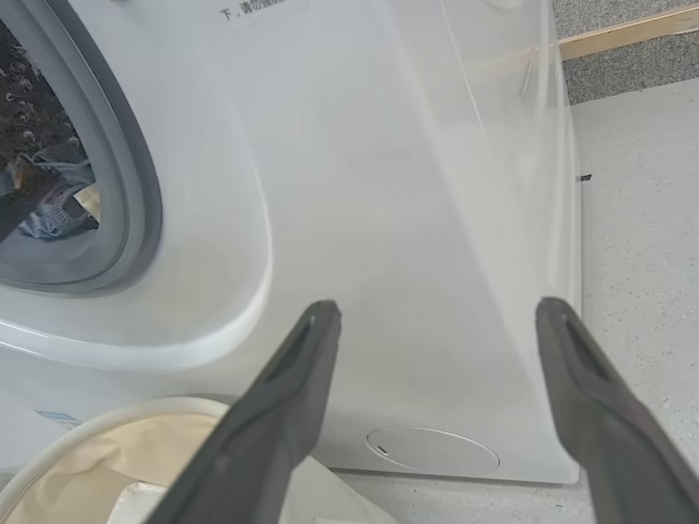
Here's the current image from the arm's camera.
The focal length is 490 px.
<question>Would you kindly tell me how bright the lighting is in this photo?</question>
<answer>Bright and fairly even</answer>
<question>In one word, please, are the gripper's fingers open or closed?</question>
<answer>Open</answer>
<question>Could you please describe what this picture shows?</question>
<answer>A two-fingered gripper is held in front of a white front-loading washing machine with clothes inside, next to a pale, fabric-lined container on a light speckled floor.</answer>
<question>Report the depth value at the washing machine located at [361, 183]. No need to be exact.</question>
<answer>about 0.19 m</answer>
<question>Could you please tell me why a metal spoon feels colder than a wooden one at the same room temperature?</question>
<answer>Metal conducts heat away from your hand faster than wood does.</answer>
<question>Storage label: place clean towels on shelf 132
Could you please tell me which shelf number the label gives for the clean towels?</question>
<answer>The label gives shelf 132 for the clean towels.</answer>
